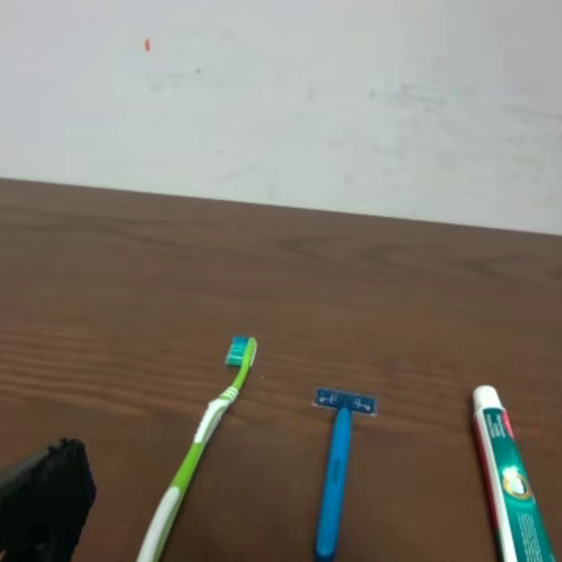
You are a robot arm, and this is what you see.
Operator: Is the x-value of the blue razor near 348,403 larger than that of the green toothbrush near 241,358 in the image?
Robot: Yes
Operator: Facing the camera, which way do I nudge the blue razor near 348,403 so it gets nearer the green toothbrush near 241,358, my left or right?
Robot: Right
